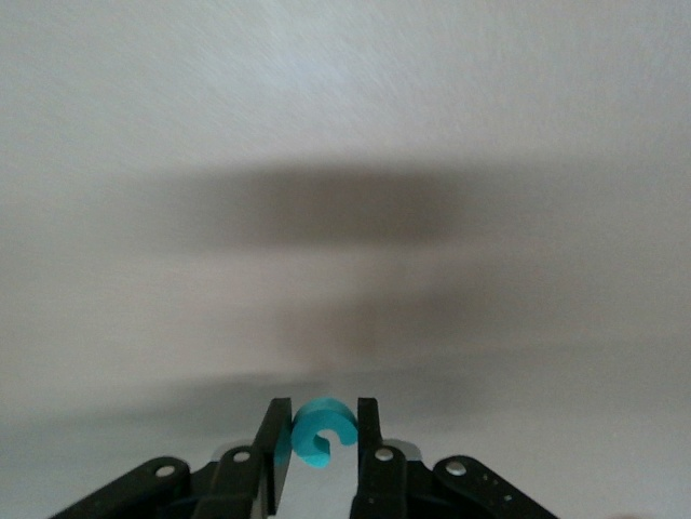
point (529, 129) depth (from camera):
6 in
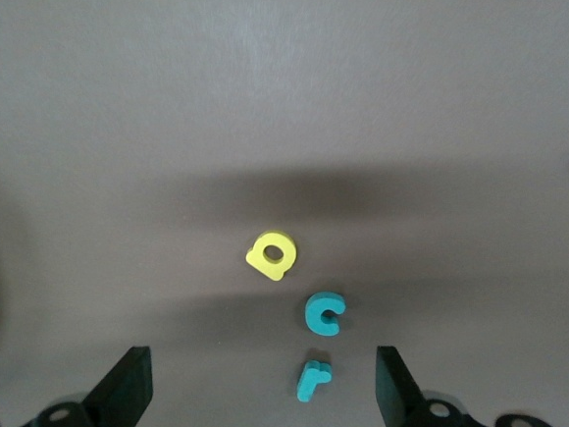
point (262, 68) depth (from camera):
8 in
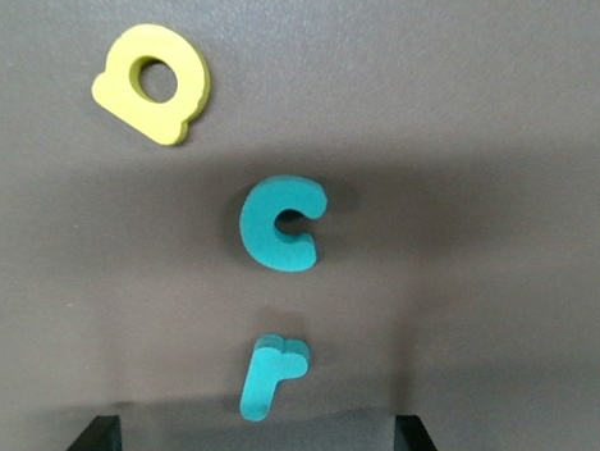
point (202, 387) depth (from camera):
6 in
